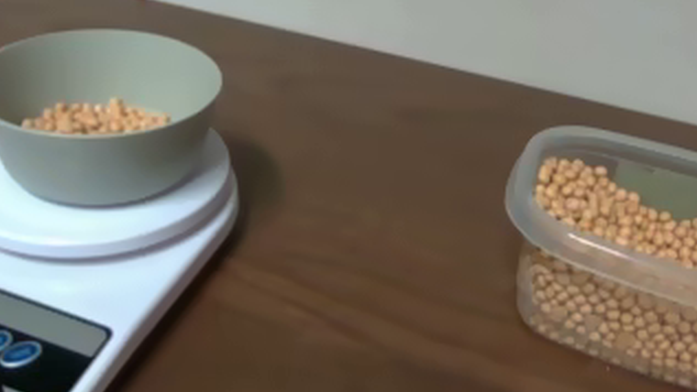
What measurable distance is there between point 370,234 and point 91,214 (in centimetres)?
14.8

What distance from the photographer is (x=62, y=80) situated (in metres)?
0.39

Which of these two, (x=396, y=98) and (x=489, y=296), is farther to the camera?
(x=396, y=98)

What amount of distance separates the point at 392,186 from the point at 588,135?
12.2 centimetres

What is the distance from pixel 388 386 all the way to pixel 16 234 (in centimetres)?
17.7

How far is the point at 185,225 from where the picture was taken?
0.34 metres

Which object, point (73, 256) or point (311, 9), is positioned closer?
point (73, 256)

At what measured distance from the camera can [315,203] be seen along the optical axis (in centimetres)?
41.7

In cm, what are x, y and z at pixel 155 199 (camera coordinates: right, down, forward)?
(-9.2, 0.1, 34.0)

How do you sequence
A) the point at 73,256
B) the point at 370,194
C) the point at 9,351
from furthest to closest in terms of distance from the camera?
the point at 370,194
the point at 73,256
the point at 9,351

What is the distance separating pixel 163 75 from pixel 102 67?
0.116ft

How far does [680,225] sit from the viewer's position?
36.0cm

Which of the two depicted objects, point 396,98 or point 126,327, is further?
point 396,98

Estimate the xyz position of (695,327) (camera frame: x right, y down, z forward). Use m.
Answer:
(0.148, 0.056, 0.305)

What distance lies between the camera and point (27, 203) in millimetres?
329

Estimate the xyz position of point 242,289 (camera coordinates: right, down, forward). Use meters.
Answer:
(-0.052, 0.045, 0.352)

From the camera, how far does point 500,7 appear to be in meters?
0.59

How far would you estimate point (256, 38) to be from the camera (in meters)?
0.62

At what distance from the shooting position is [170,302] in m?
0.32

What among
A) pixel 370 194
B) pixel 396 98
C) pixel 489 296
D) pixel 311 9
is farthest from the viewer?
pixel 311 9

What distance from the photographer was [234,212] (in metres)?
0.37

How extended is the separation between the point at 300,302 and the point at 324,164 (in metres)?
0.13
